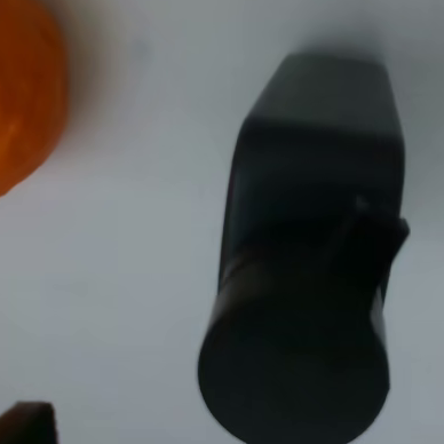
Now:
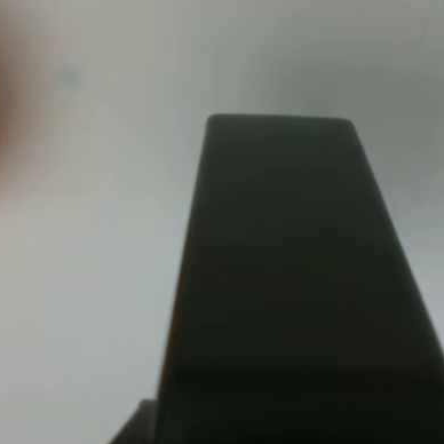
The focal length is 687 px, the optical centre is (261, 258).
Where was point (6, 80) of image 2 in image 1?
[87, 52]
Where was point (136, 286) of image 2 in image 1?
[190, 245]
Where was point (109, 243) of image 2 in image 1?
[168, 203]
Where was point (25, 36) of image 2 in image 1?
[107, 13]
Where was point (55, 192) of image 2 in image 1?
[124, 155]
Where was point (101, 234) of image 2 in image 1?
[162, 195]
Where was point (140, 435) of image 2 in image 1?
on the gripper
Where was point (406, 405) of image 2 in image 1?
on the gripper
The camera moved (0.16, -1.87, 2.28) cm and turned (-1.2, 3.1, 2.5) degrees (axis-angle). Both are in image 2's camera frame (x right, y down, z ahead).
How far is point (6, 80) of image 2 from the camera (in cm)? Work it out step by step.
In image 1: (87, 52)
Lens distortion: small
Without the rotation = (87, 52) rotated by (1.2, -3.1, -2.5) degrees = (36, 42)
Shift in y = 42 - 80 = -38 px
Pixels from centre = 42 - 258 = -216 px
Depth = (focal length · move down - pixels from centre · move ahead) / shift = (687 · (-1.87) - (-216) · 2.28) / (-38) = (-1284.69 - (-492.48)) / (-38) = -792.21 / (-38) = 20.8 cm
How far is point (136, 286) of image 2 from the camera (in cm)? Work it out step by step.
In image 1: (190, 245)
Lens distortion: small
Without the rotation = (190, 245) rotated by (1.2, -3.1, -2.5) degrees = (151, 234)
Shift in y = 234 - 286 = -52 px
Pixels from centre = 234 - 258 = -24 px
Depth = (focal length · move down - pixels from centre · move ahead) / shift = (687 · (-1.87) - (-24) · 2.28) / (-52) = (-1284.69 - (-54.72)) / (-52) = -1229.97 / (-52) = 23.7 cm
